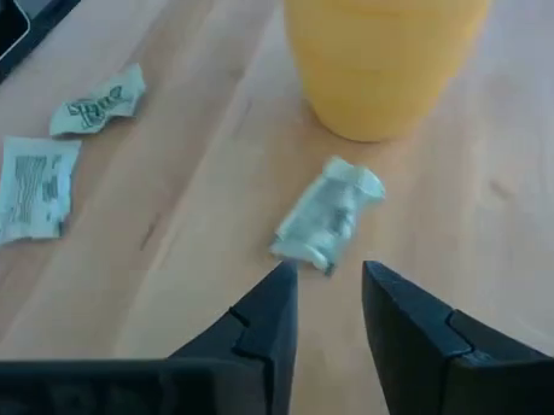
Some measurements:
How wide is the crumpled sachet, so I know how far to open the claw, in m? Round it. Leave out the unit. 0.03
How far is it from the orange cup at (382, 56) over to the crumpled sachet at (332, 218), in m? Round it. Leave out the unit. 0.07
Which is farther from the spot the photo was taken from, the orange cup or the crumpled sachet? crumpled sachet
